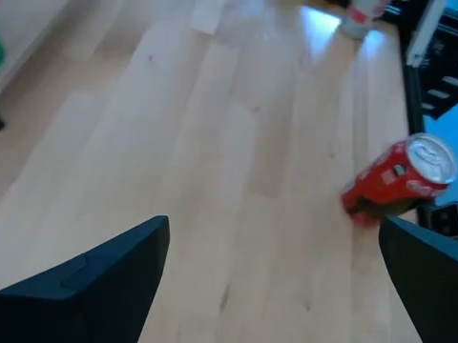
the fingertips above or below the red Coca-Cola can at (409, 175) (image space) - below
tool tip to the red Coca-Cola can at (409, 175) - 23 centimeters
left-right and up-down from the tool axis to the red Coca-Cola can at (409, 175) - 14 centimeters right, then 4 centimeters down
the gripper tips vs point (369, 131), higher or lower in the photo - lower
